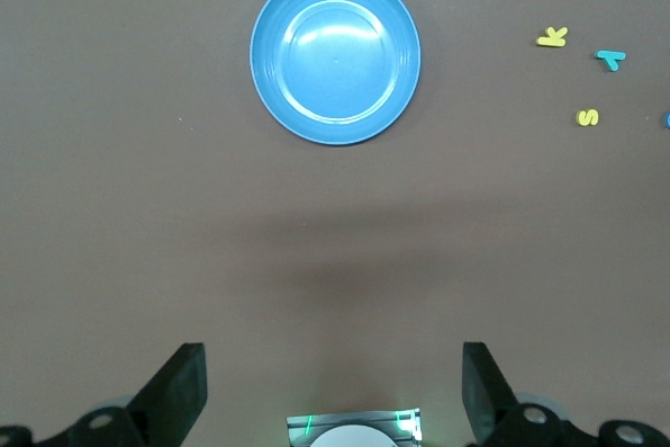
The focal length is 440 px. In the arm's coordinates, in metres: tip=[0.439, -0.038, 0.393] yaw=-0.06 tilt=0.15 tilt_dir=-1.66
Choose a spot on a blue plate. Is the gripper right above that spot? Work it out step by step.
Blue plate: at (335, 41)
Where the gripper would land: (356, 161)
Offset right in the picture ≈ -0.022 m
Offset up in the picture ≈ 0.144 m
Picture right, in the arm's axes = (cos(yaw), sin(yaw)) = (cos(-0.06), sin(-0.06)) = (0.998, -0.060)
Picture up, in the arm's axes = (-sin(yaw), cos(yaw)) = (0.060, 0.998)
Move = offset right × picture right + offset up × picture up = -0.022 × (0.998, -0.060) + 0.144 × (0.060, 0.998) = (-0.013, 0.145) m
New position = tip + move = (0.439, -0.038) + (-0.013, 0.145) = (0.426, 0.107) m
Distance to move = √((-0.013)² + 0.145²) = 0.146 m
Lined up (within 0.02 m)? 0.146 ≥ 0.02, so no
